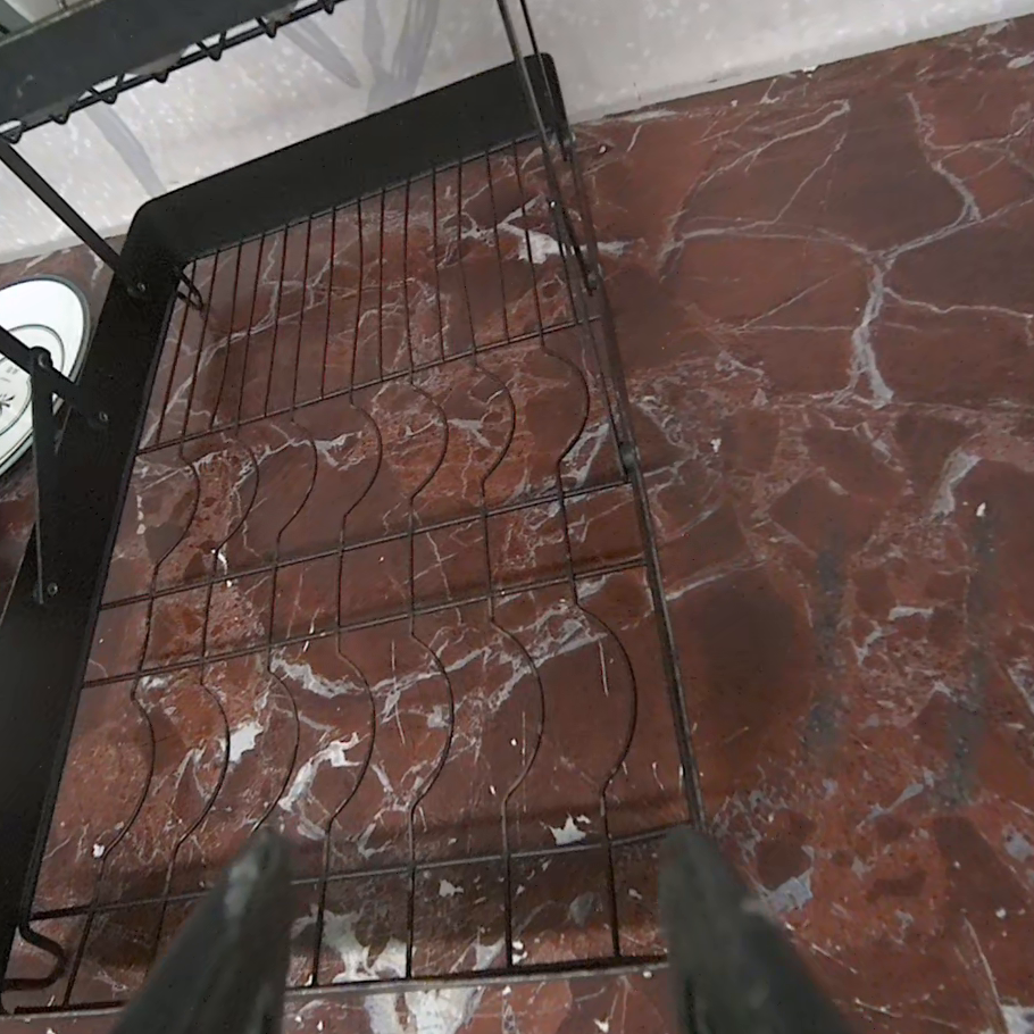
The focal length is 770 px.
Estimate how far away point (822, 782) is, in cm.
26.9
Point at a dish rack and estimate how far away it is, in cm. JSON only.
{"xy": [331, 635], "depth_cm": 36.6}
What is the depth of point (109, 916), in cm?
33.3
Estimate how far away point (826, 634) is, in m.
0.294
